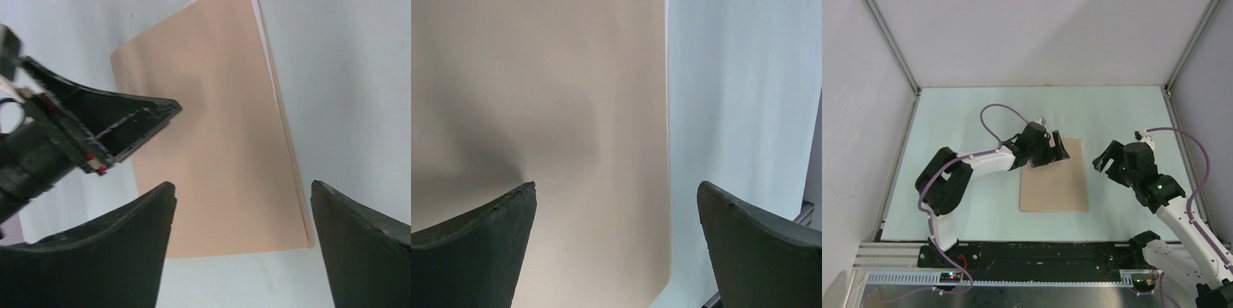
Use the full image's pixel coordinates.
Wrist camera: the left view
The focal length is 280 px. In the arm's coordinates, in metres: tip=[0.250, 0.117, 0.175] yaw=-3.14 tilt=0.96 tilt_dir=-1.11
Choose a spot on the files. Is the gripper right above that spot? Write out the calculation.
Files: at (263, 32)
Where the gripper would land: (326, 163)
Error right in the image ≈ -0.070 m
Error up in the image ≈ 0.142 m
Image right, in the arm's axes = (cos(yaw), sin(yaw)) = (cos(-3.14), sin(-3.14)) = (-1.000, -0.002)
Image up, in the arm's axes = (-sin(yaw), cos(yaw)) = (0.002, -1.000)
Move = error right × image right + error up × image up = -0.070 × (-1.000, -0.002) + 0.142 × (0.002, -1.000) = (0.070, -0.142) m
Target = tip + move = (0.250, 0.117) + (0.070, -0.142) = (0.320, -0.025) m
Length of the move = √(0.070² + (-0.142)²) = 0.158 m
Lined up (within 0.02 m)? 0.158 ≥ 0.02, so no
